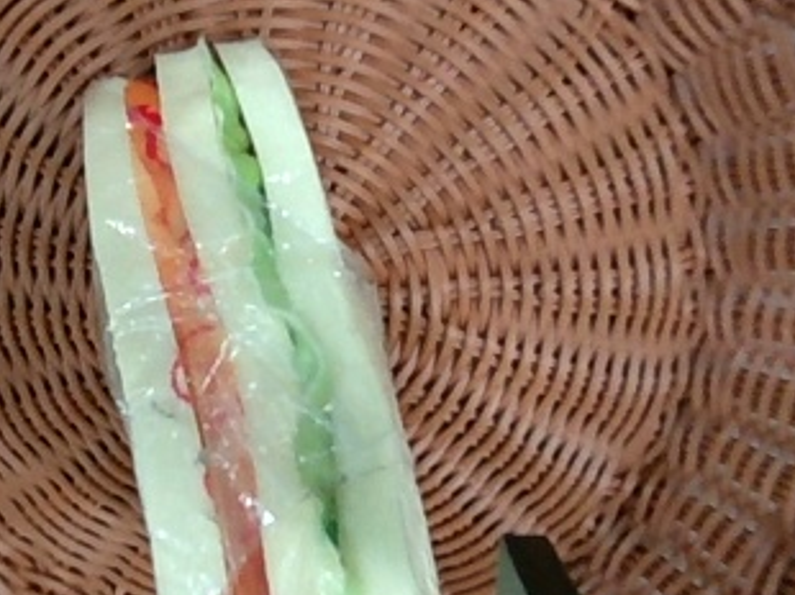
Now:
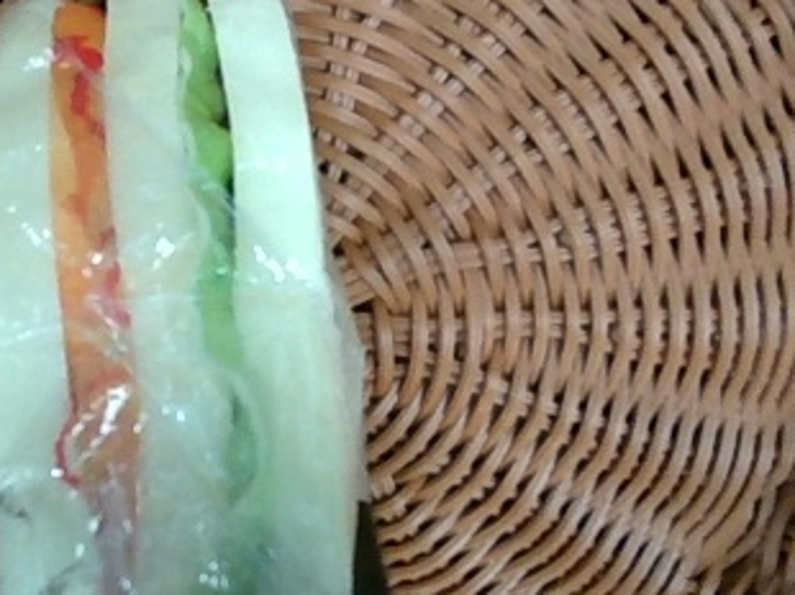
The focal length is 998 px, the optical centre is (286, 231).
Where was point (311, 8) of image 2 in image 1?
[302, 66]
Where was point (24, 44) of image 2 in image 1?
[106, 113]
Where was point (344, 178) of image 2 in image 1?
[334, 187]
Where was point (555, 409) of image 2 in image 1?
[499, 349]
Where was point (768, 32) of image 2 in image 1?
[641, 62]
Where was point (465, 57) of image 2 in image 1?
[416, 95]
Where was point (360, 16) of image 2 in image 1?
[338, 69]
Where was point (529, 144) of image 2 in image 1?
[466, 156]
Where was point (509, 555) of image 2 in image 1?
[474, 463]
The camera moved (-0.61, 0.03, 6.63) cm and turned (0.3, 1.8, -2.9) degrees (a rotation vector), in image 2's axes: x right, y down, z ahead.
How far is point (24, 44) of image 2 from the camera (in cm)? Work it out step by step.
Match in image 1: (106, 113)
Lens distortion: small
With the camera's turn undone = (106, 113) rotated by (-0.3, -1.8, 2.9) degrees = (80, 108)
Disparity in y = 108 - 44 = 64 px
Pixels from centre = 108 - 231 = -123 px
Depth = (focal length · move down - pixels from centre · move ahead) / disparity = (998 · 0.03 - (-123) · 6.63) / 64 = (29.94 - (-815.49)) / 64 = 845.43 / 64 = 13.2 cm
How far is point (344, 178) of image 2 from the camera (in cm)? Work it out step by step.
Match in image 1: (334, 187)
Lens distortion: small
With the camera's turn undone = (334, 187) rotated by (-0.3, -1.8, 2.9) degrees = (305, 194)
Disparity in x = 305 - 344 = -39 px
Pixels from centre = 305 - 286 = 19 px
Depth = (focal length · move right - pixels from centre · move ahead) / disparity = (998 · (-0.61) - 19 · 6.63) / (-39) = (-608.78 - 125.97) / (-39) = -734.75 / (-39) = 18.8 cm
